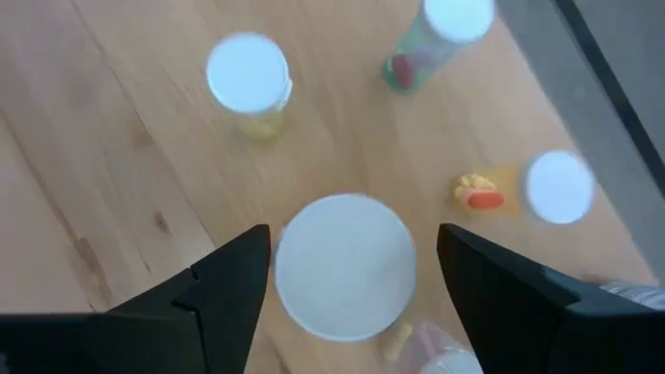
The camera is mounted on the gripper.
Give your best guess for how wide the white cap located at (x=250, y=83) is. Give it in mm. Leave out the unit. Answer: 25
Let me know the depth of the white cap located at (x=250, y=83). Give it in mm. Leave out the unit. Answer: 105
